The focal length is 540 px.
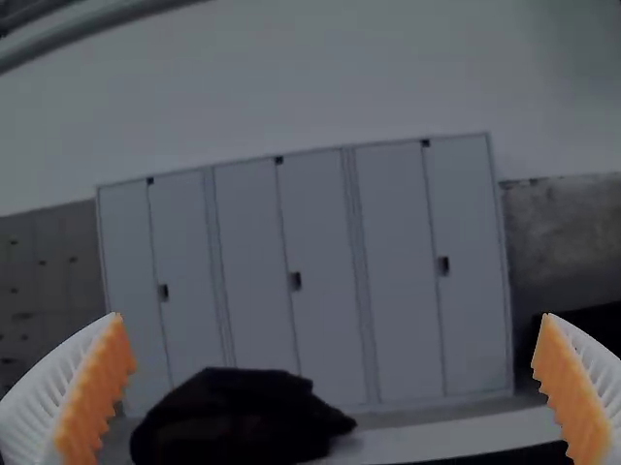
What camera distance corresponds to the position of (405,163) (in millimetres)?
3561

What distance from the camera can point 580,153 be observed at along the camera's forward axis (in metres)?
3.86

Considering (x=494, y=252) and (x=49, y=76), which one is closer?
(x=494, y=252)

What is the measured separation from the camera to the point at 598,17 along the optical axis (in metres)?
3.79

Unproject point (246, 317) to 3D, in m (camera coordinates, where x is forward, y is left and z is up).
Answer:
(3.733, 0.650, -0.534)

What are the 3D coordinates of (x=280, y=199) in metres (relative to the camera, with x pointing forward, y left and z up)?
(3.674, 0.397, 0.297)

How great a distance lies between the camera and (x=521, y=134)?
390.0cm

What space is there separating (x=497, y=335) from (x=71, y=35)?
4584 mm

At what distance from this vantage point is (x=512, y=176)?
3924 mm

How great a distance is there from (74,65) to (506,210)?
407.8 cm

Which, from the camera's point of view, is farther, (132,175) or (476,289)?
(132,175)

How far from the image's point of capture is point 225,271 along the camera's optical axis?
3736 mm

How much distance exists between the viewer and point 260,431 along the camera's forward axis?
0.91 m

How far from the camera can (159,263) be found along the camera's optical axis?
12.424 feet

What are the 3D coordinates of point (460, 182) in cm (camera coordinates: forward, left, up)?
(352.7, -82.3, 40.3)

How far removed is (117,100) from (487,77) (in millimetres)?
3113

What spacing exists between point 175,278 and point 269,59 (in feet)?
6.14

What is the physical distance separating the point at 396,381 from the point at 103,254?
242.7 centimetres

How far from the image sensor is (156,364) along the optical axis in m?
3.82

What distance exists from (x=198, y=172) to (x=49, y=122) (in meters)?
1.88
